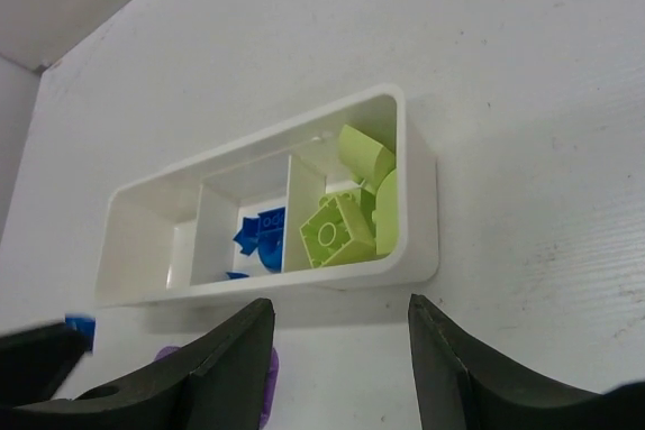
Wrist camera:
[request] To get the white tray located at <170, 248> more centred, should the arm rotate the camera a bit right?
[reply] no
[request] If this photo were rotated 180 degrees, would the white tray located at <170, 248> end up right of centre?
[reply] yes
